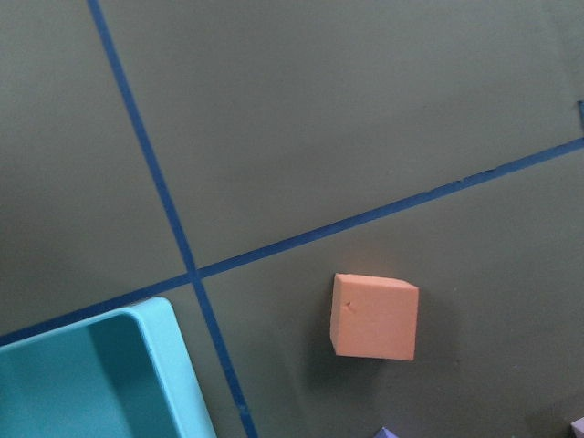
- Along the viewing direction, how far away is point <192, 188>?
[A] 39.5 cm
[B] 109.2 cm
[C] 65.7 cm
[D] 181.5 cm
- [A]
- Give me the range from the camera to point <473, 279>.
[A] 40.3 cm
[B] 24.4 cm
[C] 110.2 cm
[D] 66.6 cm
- [A]
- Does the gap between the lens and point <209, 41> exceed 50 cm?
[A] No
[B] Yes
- [A]
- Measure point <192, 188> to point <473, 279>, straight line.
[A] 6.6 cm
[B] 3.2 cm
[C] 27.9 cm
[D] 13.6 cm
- [C]
